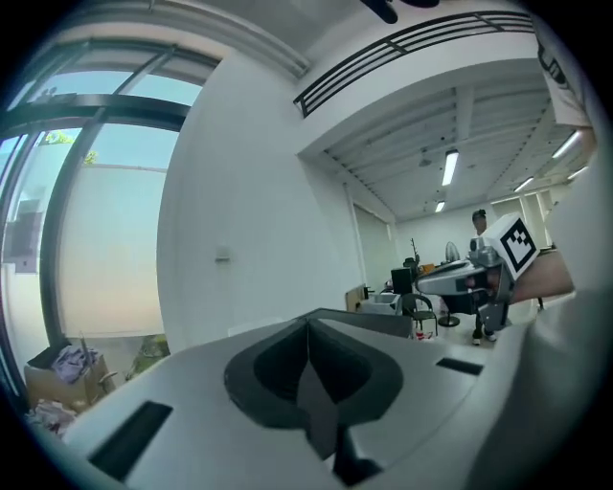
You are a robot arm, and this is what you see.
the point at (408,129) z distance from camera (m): 1.37
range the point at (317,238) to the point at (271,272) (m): 0.69
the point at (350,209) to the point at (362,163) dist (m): 0.84
